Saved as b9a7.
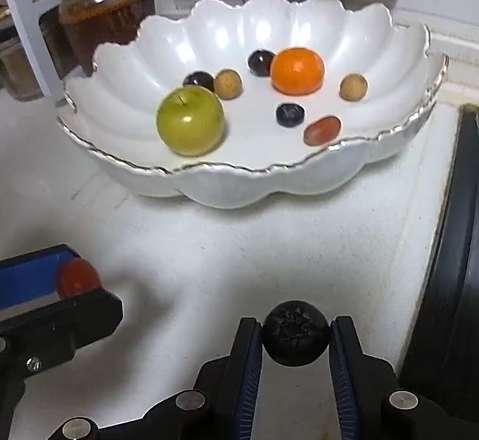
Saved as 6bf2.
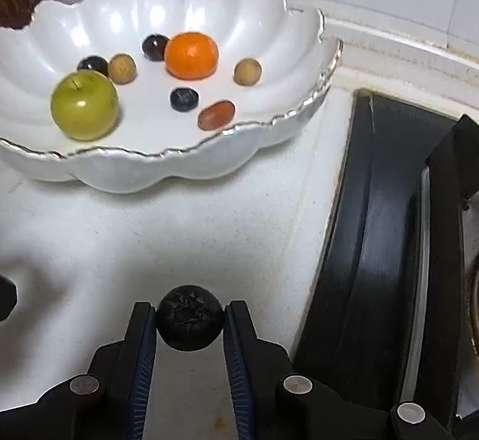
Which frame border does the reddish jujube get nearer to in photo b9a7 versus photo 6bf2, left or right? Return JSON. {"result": "right"}
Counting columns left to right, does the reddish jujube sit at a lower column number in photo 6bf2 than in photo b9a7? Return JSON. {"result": "yes"}
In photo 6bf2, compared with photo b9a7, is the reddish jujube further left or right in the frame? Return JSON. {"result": "left"}
